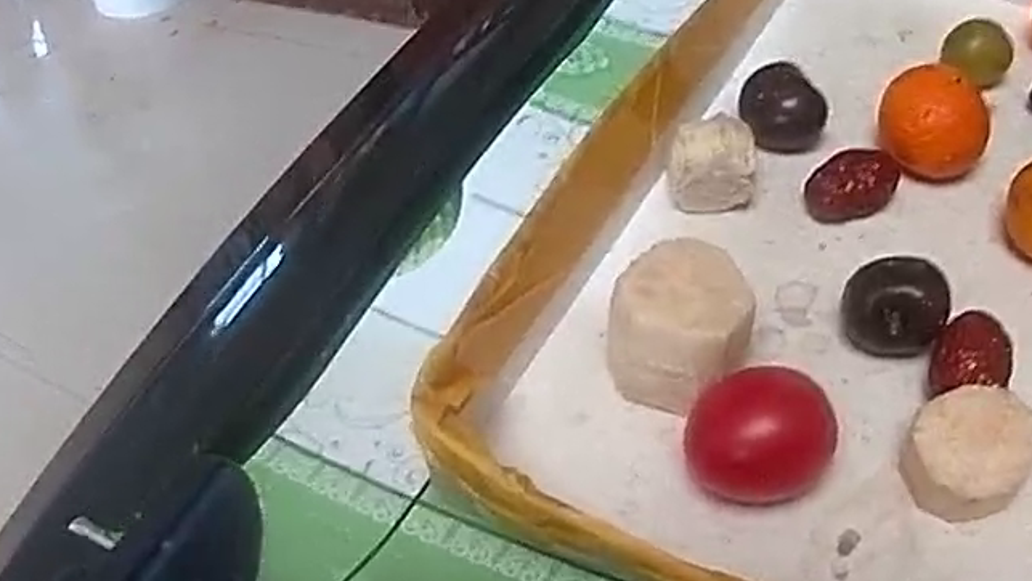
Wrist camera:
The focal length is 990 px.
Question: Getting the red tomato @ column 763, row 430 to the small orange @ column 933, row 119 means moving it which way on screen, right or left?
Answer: right

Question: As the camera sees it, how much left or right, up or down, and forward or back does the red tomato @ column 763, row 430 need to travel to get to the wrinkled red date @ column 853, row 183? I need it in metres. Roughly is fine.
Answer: 0.03 meters to the right / 0.05 meters up / 0.08 meters forward

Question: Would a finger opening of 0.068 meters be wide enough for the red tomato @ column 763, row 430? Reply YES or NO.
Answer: YES

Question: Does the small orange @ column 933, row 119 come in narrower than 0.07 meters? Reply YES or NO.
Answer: YES

